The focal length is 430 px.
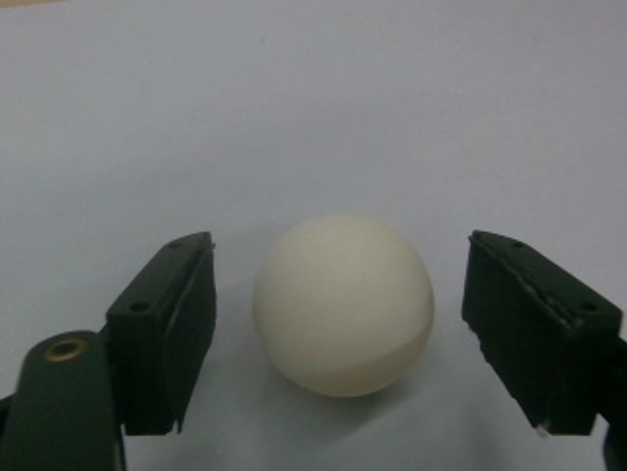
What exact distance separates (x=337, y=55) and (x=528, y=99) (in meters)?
0.080

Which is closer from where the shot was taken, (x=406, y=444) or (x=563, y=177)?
(x=406, y=444)

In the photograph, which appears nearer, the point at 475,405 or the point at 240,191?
the point at 475,405

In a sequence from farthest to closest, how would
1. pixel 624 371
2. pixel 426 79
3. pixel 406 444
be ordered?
pixel 426 79 → pixel 406 444 → pixel 624 371

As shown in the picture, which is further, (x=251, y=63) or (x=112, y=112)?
(x=251, y=63)

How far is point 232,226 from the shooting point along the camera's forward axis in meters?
0.126

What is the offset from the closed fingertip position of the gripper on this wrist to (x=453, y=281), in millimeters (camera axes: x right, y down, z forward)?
(35, 6, 12)

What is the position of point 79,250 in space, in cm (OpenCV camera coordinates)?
(-6.5, 0.4, 11.6)

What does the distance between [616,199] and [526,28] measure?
0.102 metres

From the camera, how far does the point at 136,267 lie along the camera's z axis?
0.115 m

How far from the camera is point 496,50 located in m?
0.193

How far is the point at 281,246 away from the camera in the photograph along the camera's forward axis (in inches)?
3.49

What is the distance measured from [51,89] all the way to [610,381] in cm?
17.6

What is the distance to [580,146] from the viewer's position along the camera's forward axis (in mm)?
165

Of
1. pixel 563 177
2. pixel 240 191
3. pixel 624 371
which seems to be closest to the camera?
pixel 624 371

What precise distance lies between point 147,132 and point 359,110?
0.250 feet

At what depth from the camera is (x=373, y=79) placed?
0.562ft

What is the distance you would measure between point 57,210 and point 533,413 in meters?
0.128

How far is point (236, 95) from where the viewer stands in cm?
15.7

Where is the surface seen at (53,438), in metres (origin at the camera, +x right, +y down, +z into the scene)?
(-0.030, 0.023, 0.048)

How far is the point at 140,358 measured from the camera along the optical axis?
2.52 inches

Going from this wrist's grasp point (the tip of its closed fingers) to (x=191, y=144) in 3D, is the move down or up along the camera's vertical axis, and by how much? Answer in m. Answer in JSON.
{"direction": "up", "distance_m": 0.038}

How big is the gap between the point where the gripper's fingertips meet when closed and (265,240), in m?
0.023

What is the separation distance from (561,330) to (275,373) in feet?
0.210

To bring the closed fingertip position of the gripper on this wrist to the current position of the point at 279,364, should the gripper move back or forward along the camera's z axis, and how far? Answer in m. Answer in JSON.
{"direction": "back", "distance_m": 0.024}

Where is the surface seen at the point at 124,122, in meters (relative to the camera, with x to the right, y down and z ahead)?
(-0.065, -0.039, 0.143)

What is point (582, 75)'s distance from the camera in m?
0.190
